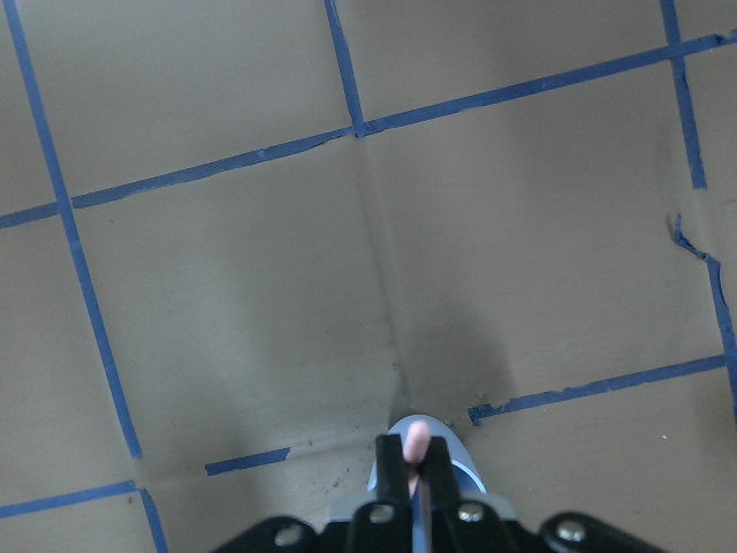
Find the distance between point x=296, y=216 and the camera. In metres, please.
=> 0.419 m
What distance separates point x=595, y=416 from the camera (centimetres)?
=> 42.3 cm
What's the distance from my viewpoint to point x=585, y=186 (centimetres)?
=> 40.6 cm
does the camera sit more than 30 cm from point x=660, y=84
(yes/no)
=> yes
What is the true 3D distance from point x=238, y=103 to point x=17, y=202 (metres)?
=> 0.199 m
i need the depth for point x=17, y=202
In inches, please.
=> 16.9 in
